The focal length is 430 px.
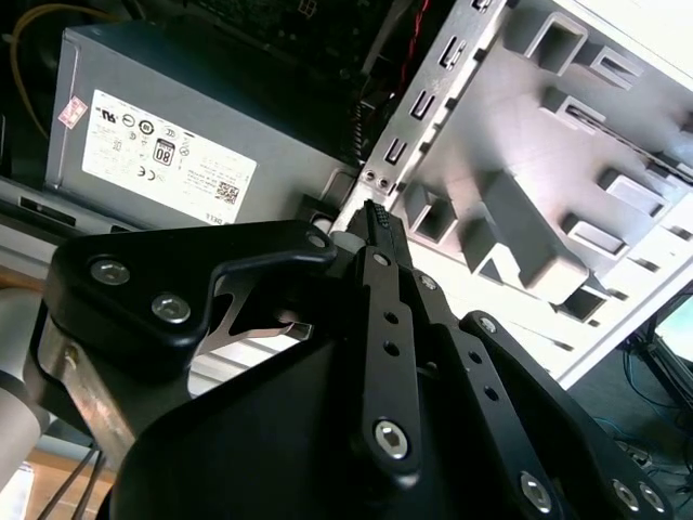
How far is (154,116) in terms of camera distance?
194 millimetres

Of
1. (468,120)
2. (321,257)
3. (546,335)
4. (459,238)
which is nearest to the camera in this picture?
(321,257)

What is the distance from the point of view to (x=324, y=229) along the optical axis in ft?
0.68

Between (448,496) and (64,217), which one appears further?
(64,217)

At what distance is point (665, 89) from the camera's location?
1.052ft

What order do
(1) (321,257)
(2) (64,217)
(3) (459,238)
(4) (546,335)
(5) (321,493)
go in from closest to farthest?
(5) (321,493)
(1) (321,257)
(2) (64,217)
(3) (459,238)
(4) (546,335)

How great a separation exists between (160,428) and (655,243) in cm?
46.6

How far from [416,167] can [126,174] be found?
0.761ft

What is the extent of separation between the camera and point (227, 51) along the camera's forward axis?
0.912 feet

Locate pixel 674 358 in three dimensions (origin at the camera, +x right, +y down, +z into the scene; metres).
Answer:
(0.935, 0.289, 1.206)

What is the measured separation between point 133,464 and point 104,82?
186 mm

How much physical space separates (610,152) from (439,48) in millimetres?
259

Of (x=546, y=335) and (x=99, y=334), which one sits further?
(x=546, y=335)

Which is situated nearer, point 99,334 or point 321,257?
point 99,334

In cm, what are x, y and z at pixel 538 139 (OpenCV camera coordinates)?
(15.6, -9.5, 34.5)

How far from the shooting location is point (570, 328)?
457mm

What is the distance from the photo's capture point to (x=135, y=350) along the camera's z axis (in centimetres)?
7.1

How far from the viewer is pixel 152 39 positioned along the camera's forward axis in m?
0.22

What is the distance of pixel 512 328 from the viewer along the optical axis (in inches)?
18.02

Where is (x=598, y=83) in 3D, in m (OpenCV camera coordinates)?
(0.191, -0.130, 0.320)

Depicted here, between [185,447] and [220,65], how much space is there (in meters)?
0.23

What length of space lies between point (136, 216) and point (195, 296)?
0.537 ft

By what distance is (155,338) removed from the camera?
7.0 centimetres
